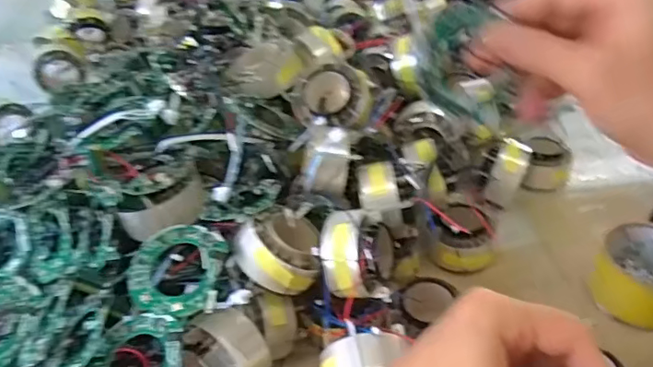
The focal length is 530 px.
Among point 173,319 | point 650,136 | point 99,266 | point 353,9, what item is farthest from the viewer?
point 353,9

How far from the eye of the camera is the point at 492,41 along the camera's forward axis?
0.294m

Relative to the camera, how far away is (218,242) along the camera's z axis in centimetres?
38.1

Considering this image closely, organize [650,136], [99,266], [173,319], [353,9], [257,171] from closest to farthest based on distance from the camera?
[650,136] < [173,319] < [99,266] < [257,171] < [353,9]

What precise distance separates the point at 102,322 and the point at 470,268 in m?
0.301

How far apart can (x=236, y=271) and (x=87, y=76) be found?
0.522 meters

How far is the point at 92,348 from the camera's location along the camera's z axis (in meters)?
0.345

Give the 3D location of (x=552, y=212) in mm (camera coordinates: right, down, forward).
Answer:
(232, 30, 527)

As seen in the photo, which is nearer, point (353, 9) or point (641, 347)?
point (641, 347)

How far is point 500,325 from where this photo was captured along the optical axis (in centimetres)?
23.5

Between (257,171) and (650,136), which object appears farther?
(257,171)

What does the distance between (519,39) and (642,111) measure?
7.4 centimetres

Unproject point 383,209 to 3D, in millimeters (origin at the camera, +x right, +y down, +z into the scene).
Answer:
(47, 21, 427)

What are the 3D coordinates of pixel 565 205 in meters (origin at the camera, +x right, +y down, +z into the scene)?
(0.253, 0.023, 0.542)

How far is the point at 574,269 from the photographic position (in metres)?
0.480

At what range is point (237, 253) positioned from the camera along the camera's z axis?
15.17 inches

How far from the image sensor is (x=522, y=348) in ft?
0.787

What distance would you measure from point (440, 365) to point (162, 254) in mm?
230

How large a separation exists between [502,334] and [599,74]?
13.8 cm

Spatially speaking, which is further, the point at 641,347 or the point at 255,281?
the point at 641,347

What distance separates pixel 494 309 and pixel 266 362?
0.191 m

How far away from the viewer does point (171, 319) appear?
355 mm

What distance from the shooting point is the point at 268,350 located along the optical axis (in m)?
0.375
